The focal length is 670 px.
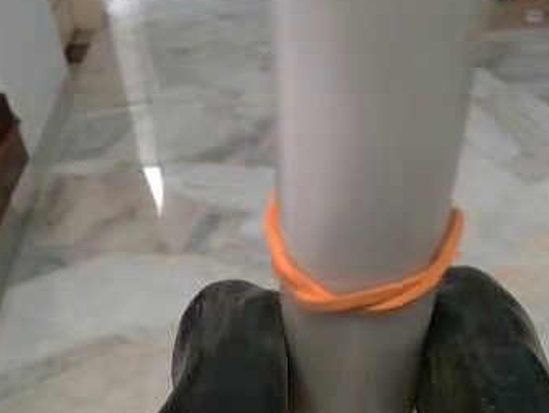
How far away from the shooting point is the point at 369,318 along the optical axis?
74 mm

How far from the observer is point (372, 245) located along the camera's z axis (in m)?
0.069

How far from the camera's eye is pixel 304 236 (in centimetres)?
7.1

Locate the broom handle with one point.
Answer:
(359, 130)

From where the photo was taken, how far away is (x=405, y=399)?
3.52 inches

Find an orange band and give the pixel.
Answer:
(362, 301)

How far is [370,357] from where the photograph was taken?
0.261 feet

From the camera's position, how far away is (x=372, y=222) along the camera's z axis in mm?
68
